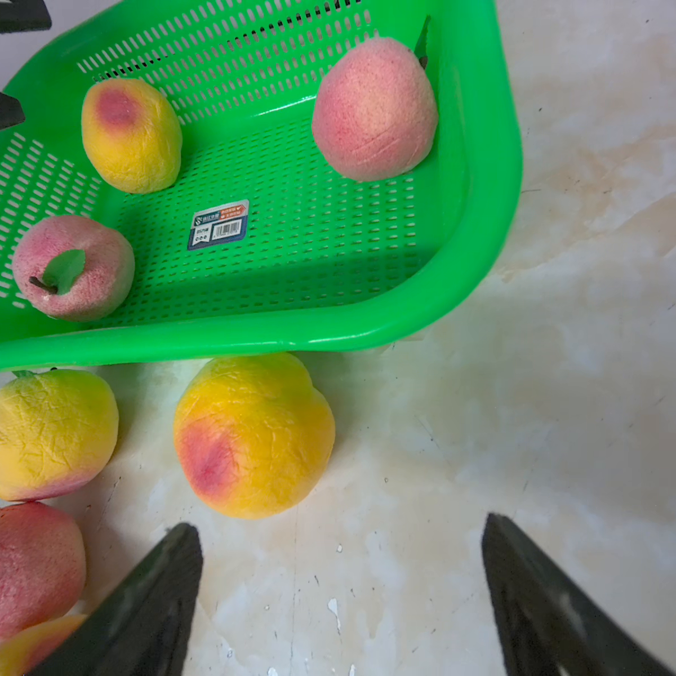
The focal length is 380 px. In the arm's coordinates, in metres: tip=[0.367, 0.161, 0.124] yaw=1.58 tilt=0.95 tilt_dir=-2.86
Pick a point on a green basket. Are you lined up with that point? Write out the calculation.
Green basket: pixel (354, 261)
Going straight down, the gripper lands at: (419, 532)
Error right in the picture: about -0.031 m
Error up in the picture: about 0.151 m
Picture right, in the arm's axes = (cos(yaw), sin(yaw)) = (cos(1.58), sin(1.58)) = (-0.009, 1.000)
Picture up, in the arm's axes = (-sin(yaw), cos(yaw)) = (-1.000, -0.009)
Move = error right * picture right + error up * picture up = -0.031 * (-0.009, 1.000) + 0.151 * (-1.000, -0.009) = (-0.151, -0.032) m
New position = tip + move = (0.367, 0.161) + (-0.151, -0.032) = (0.216, 0.129) m
Distance to move = sqrt((-0.151)^2 + (-0.032)^2) = 0.154 m
Lined up (within 0.02 m)? 0.154 >= 0.02, so no
